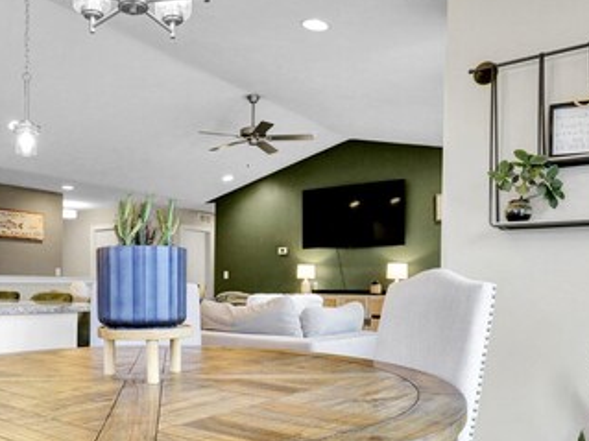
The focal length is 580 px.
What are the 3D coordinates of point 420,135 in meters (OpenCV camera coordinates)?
(1.45, -0.99, 7.44)

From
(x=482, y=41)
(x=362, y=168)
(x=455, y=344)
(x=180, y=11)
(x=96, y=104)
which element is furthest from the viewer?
(x=362, y=168)

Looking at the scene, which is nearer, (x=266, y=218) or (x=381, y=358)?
(x=381, y=358)

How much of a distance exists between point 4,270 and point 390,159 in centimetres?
612

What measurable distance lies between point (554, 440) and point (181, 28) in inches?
138

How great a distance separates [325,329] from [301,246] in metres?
5.88

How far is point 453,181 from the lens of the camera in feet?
9.54

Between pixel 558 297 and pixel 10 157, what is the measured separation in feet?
19.3

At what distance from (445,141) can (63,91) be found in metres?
3.97

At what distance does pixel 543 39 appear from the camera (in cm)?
273

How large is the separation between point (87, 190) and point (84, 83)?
3.59m

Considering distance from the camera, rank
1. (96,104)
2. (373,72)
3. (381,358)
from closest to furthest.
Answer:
(381,358) < (373,72) < (96,104)

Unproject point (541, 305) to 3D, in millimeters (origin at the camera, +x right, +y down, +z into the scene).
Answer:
(1024, 372, 2629)

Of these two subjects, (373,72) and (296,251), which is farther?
(296,251)

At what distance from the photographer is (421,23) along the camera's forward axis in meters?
3.65

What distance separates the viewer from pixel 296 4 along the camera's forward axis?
350cm

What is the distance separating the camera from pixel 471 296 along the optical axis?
1.58 metres

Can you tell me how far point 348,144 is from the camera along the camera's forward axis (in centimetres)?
967

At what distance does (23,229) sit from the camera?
27.8ft

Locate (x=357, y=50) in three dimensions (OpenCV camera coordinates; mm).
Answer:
(395, -1143, 4216)

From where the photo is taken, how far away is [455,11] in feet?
9.83

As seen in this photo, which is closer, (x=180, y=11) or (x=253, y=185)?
(x=180, y=11)

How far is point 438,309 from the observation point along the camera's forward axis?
170cm
